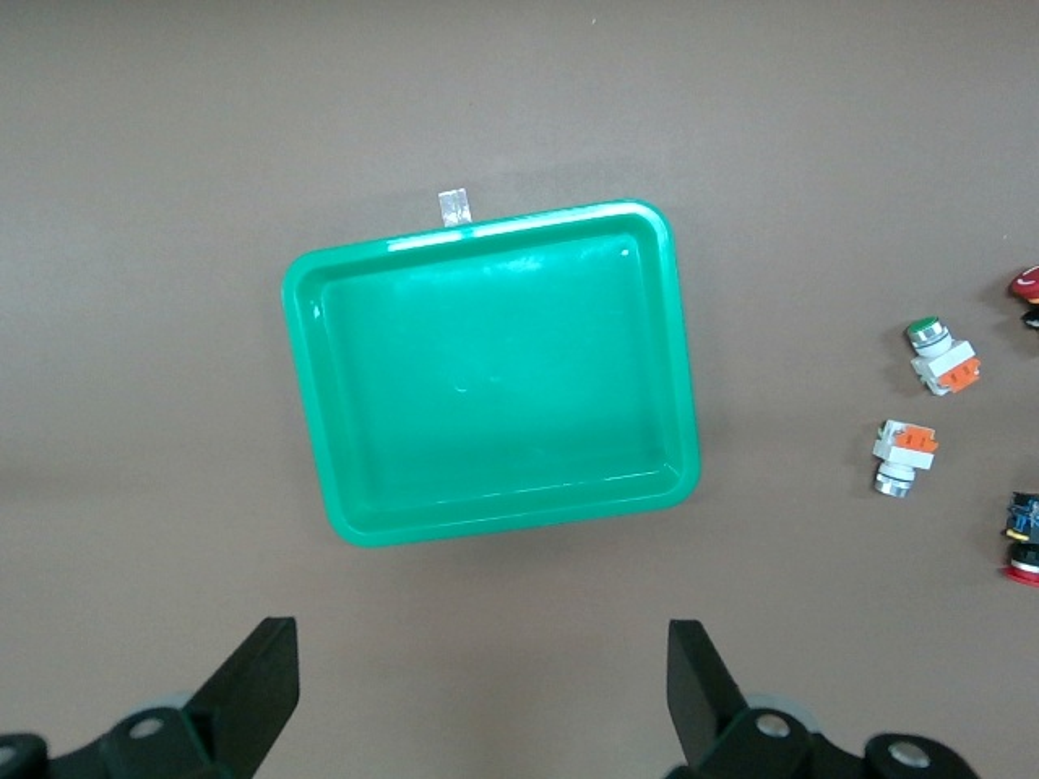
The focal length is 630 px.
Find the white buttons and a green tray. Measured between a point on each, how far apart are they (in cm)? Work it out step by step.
White buttons: at (905, 456), depth ≈ 54.8 cm
Green tray: at (487, 374), depth ≈ 56.5 cm
Difference in the image plane ≈ 37.4 cm
Depth difference = 56.5 − 54.8 = 1.7 cm
Straight-line distance = √(difference in the image plane² + depth difference²) = √(37.4² + 1.7²) = 37.4 cm
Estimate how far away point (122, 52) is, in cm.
53.0
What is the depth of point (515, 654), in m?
0.616
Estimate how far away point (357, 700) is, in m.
0.633
